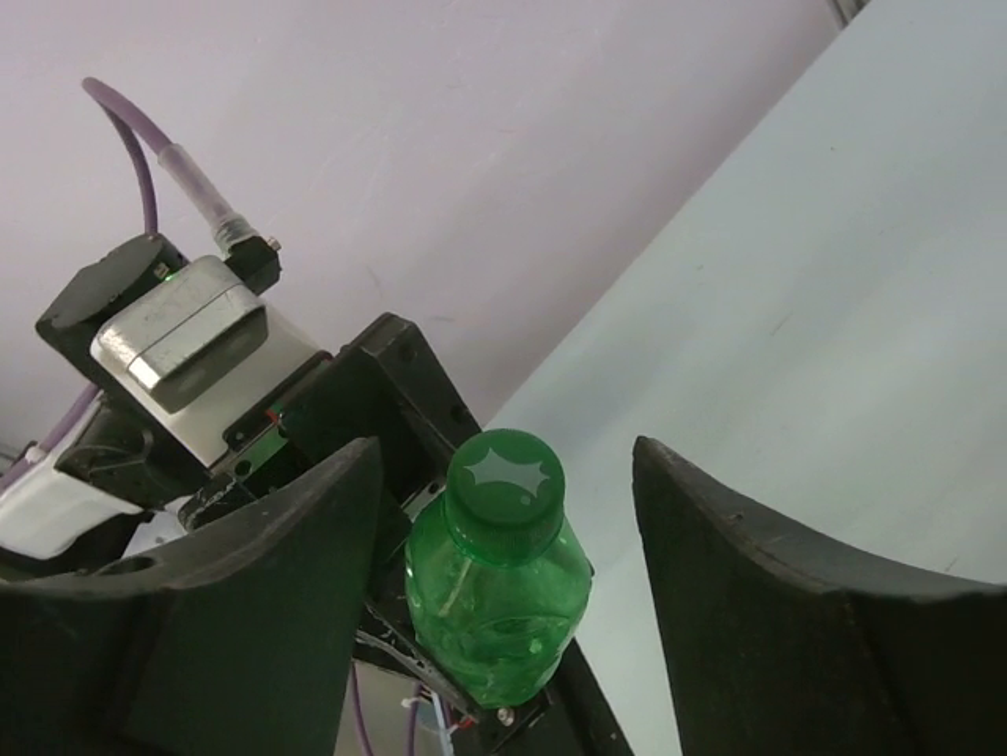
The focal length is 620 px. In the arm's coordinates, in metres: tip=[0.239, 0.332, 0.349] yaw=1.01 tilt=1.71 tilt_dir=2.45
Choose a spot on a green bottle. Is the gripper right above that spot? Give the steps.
Green bottle: at (497, 567)
Where the gripper would land: (522, 464)
Error right in the picture ≈ -0.027 m
Error up in the picture ≈ -0.008 m
Picture right, in the arm's axes = (cos(yaw), sin(yaw)) = (cos(1.01), sin(1.01)) = (0.532, 0.847)
Picture up, in the arm's axes = (-sin(yaw), cos(yaw)) = (-0.847, 0.532)
Move = error right × picture right + error up × picture up = -0.027 × (0.532, 0.847) + (-0.008) × (-0.847, 0.532) = (-0.008, -0.027) m
New position = tip + move = (0.239, 0.332) + (-0.008, -0.027) = (0.231, 0.305) m
Length of the move = √((-0.008)² + (-0.027)²) = 0.028 m
Lined up (within 0.02 m)? 0.028 ≥ 0.02, so no
